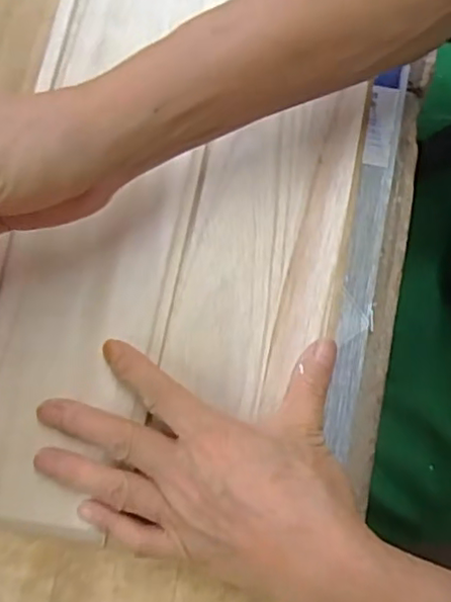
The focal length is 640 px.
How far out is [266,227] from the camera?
14.26 inches

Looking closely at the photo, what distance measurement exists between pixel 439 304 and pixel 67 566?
0.315 m

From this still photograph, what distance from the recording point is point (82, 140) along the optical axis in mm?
272

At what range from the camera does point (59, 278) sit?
14.57 inches

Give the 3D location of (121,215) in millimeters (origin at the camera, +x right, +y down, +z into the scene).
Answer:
(-56, -48, 371)

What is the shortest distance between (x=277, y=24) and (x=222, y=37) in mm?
26

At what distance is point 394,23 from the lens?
295 millimetres

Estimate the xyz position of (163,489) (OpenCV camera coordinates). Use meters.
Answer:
(-0.028, 0.090, 0.311)

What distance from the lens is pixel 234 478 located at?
11.30 inches

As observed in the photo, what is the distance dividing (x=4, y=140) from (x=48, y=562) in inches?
8.44

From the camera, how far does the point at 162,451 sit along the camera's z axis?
31.9 cm

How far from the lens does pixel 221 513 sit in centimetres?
29.0

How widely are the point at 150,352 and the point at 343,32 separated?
0.191m

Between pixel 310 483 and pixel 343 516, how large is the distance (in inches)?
0.79

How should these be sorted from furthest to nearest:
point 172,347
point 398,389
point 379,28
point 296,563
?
point 398,389, point 172,347, point 379,28, point 296,563

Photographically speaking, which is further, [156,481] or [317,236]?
[317,236]

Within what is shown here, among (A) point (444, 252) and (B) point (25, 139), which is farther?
(A) point (444, 252)

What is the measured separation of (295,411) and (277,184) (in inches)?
5.23

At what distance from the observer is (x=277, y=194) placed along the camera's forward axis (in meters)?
0.366

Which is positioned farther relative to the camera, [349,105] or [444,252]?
[444,252]

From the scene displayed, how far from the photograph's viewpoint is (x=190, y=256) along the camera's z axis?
36.3 centimetres

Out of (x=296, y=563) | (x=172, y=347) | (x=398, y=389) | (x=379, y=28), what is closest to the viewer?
(x=296, y=563)

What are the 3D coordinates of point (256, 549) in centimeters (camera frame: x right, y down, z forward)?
(1.4, 10.8, 27.5)
